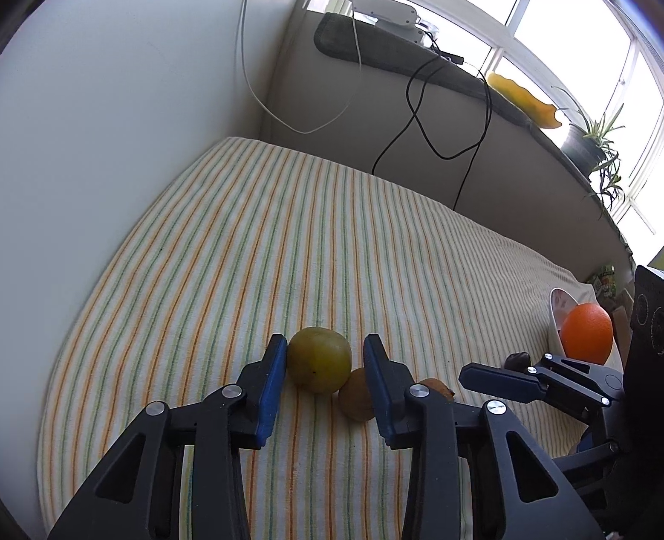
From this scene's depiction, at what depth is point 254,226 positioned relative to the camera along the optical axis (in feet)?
0.587

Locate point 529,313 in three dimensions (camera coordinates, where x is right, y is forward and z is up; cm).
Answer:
(22.4, 23.3, -4.8)

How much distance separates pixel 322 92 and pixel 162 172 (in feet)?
1.049

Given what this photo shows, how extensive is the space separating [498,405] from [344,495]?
8.1 centimetres

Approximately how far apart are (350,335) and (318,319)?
2.1 cm

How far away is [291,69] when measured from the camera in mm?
340

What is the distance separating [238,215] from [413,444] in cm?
17.5

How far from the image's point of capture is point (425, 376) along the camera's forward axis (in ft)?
0.484

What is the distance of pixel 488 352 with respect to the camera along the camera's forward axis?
17.6cm

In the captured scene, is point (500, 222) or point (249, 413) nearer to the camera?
point (249, 413)

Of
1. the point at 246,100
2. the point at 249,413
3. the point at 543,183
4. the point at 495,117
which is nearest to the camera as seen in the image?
the point at 249,413

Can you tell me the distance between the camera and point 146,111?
11.2cm

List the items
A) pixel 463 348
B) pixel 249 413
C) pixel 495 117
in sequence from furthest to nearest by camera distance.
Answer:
pixel 495 117
pixel 463 348
pixel 249 413

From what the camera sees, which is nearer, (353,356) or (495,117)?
(353,356)

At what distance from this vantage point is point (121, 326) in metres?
0.103

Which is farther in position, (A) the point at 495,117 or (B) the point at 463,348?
(A) the point at 495,117

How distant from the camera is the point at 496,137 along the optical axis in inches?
15.27

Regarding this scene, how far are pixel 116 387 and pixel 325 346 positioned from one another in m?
0.106

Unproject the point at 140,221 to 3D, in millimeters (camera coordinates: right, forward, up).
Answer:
(-135, 147, 35)

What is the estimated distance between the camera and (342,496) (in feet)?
0.289

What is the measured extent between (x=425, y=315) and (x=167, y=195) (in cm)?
21.6

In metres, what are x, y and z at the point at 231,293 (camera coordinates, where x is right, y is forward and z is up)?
(-0.057, 0.141, -0.013)

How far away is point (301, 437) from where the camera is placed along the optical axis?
0.104 metres
